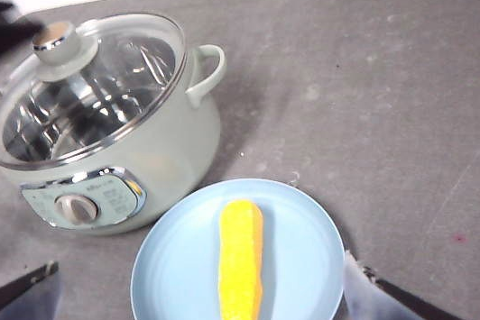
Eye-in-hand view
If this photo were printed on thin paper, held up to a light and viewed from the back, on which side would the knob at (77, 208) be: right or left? Right.
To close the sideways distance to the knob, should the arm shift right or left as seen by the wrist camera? Left.
